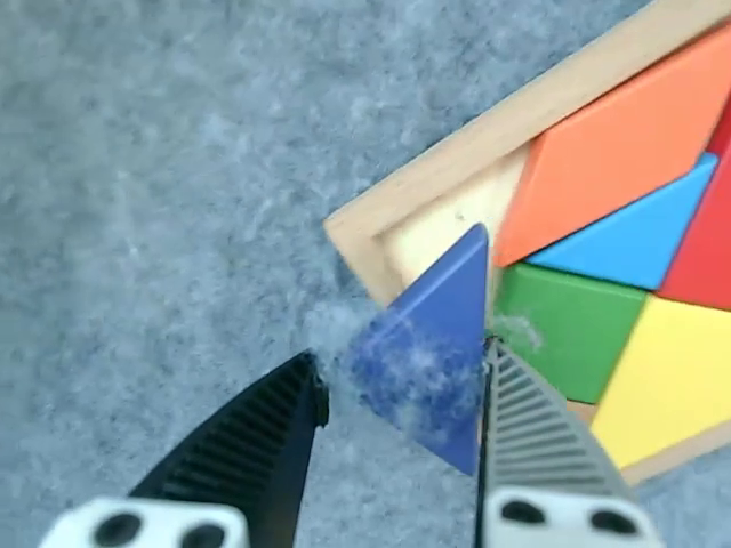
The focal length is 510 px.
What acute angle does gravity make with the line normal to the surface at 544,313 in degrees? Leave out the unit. 3
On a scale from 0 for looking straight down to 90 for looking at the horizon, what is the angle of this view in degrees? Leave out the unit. 23
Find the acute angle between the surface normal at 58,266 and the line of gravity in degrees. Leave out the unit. 0
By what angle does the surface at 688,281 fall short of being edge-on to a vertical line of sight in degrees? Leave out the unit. 89
